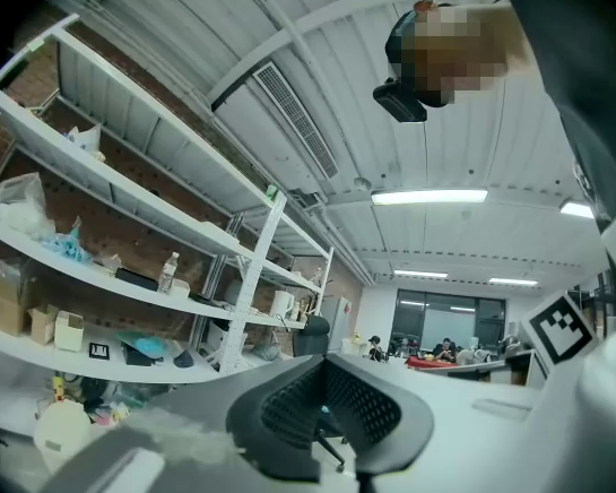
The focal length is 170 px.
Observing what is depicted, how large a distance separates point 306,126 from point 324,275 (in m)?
1.530

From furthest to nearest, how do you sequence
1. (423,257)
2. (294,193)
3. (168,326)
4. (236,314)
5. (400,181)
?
(423,257)
(294,193)
(400,181)
(168,326)
(236,314)

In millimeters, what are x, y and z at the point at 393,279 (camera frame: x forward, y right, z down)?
(4666, 2568, 966)

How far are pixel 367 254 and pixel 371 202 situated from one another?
1.842m

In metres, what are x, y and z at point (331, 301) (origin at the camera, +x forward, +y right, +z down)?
(2.390, 0.346, 0.803)

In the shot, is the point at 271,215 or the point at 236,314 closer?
the point at 236,314

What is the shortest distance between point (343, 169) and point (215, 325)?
2160 mm

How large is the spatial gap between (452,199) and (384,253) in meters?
2.217

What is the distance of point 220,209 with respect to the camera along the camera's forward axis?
151.8cm

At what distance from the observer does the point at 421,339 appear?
367.3 cm

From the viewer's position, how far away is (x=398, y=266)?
152.24 inches

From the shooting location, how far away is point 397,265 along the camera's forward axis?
382.6cm

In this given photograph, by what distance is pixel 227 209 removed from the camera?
156.7cm

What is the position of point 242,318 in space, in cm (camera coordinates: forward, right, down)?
(102.8, -43.8, 46.6)

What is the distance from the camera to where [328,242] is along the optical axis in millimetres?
3193

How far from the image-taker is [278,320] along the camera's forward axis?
131.7 cm

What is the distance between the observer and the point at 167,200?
1.162 metres

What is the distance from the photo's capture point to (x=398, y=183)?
189.7 centimetres

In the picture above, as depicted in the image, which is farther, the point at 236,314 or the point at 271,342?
the point at 271,342

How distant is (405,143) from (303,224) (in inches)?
69.19

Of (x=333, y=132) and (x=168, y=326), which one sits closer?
(x=168, y=326)

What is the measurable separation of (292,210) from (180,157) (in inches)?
63.45

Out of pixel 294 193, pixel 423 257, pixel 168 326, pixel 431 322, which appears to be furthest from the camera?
pixel 431 322
